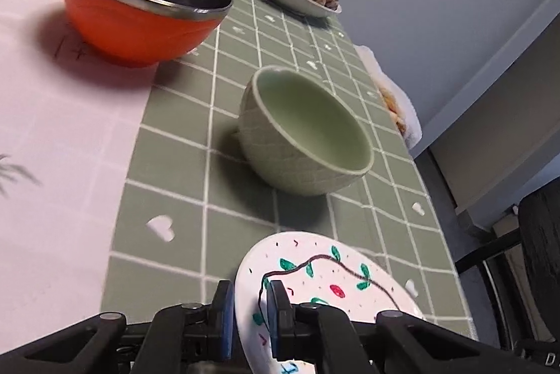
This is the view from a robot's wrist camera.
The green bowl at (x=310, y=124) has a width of 8 cm.
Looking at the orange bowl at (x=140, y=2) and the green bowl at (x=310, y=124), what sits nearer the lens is the orange bowl.
